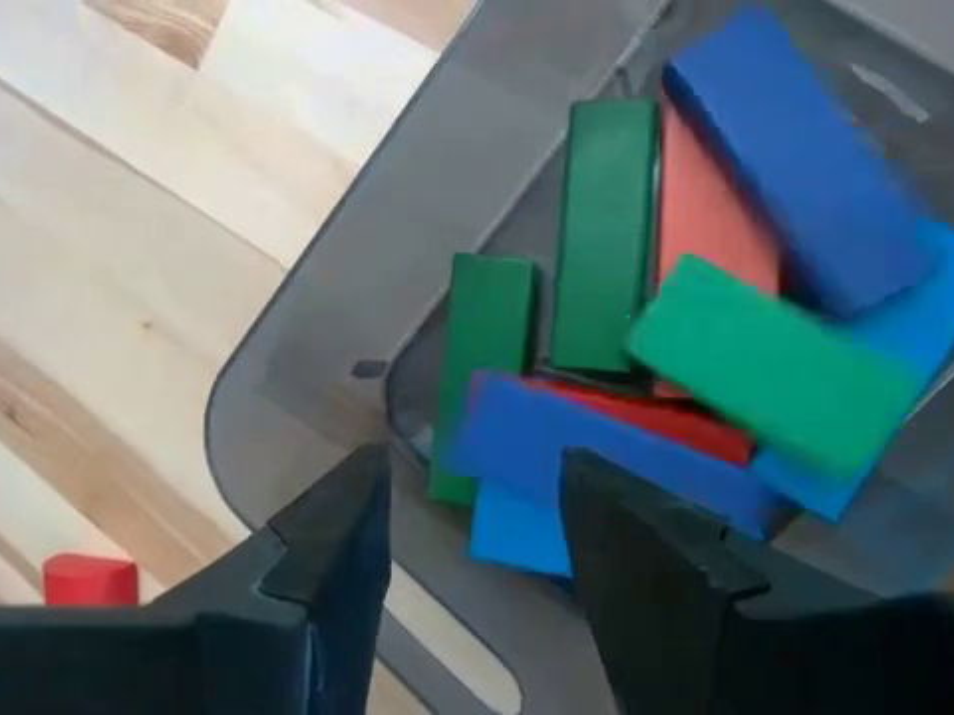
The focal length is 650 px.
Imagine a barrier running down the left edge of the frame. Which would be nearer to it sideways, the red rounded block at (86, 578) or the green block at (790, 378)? the red rounded block
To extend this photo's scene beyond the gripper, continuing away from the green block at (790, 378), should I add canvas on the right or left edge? left
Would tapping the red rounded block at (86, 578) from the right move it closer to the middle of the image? no
